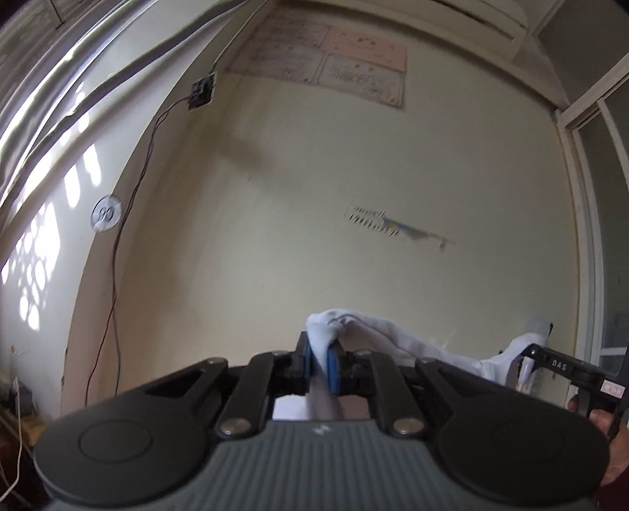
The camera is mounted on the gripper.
Question: What's the range from the camera to the point at x=396, y=283? (in millimeters)
Answer: 665

Question: How far does the camera sit from the point at x=453, y=328? (in millimeters)
Answer: 658

Question: What is the direct line distance between the point at x=453, y=328 and the point at x=455, y=189? (in millimeters)
Answer: 364

Question: Looking at this photo, would you say the point at x=213, y=192 is nearer to the camera than the point at x=438, y=30? Reply YES or NO.
Answer: YES

Question: How distant is the point at x=346, y=132 from the point at x=213, y=192? (in millimeters)
Answer: 374

Question: camera to the point at x=455, y=189 distance pls
(in millimeters)
Answer: 710

Question: Say the depth of the point at x=521, y=106. (in millimeters)
Answer: 806

